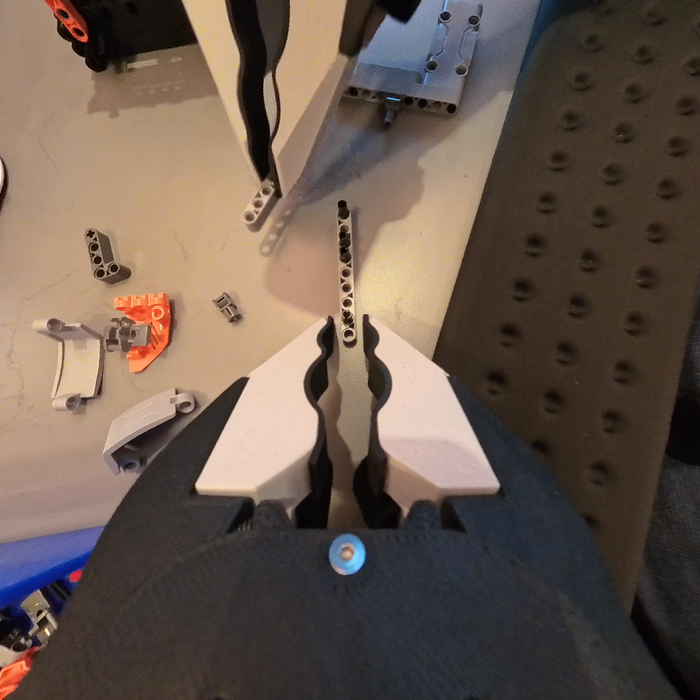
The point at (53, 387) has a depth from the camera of 162 millimeters.
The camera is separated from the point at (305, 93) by 106 millimeters.
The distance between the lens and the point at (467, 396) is 87 millimeters.
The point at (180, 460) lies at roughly 69 millimeters from the camera.
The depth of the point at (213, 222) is 168 millimeters.
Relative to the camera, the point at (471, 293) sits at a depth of 136 millimeters.
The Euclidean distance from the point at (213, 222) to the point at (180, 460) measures 145 millimeters.
